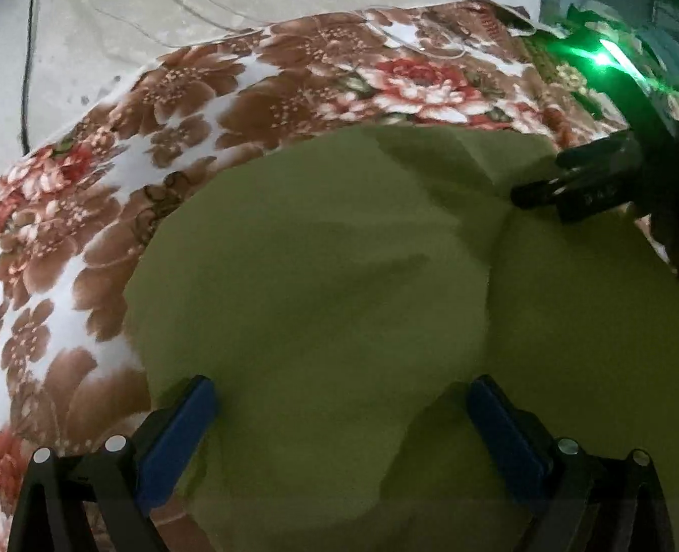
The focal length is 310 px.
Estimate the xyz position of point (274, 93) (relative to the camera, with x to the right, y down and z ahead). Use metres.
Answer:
(-0.078, -0.219, 0.320)

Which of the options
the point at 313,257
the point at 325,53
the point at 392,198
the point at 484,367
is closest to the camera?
the point at 484,367

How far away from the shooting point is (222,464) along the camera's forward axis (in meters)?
0.101

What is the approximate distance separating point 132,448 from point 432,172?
8.17 inches

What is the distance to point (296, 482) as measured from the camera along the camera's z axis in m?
0.094

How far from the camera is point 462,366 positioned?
0.120 meters

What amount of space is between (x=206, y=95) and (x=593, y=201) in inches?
16.06

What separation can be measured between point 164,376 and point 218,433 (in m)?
0.035

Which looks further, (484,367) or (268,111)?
(268,111)

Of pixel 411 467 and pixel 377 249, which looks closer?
pixel 411 467

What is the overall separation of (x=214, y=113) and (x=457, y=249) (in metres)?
0.307

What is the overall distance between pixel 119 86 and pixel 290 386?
1.739 feet

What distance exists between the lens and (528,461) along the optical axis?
0.062m

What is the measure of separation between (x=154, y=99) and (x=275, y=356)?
0.409 meters

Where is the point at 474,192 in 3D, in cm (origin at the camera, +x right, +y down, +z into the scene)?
(8.8, -5.6, 18.6)

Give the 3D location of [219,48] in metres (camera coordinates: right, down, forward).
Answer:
(-0.181, -0.348, 0.353)

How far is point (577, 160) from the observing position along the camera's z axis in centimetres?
20.3

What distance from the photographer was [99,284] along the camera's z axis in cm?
18.9

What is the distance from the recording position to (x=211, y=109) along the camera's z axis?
12.09 inches

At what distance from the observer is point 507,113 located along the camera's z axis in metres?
0.327

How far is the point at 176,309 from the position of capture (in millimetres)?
129

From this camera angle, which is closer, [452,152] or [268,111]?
[452,152]

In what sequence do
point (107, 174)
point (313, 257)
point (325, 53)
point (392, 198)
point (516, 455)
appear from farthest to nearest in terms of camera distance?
point (325, 53) → point (107, 174) → point (392, 198) → point (313, 257) → point (516, 455)
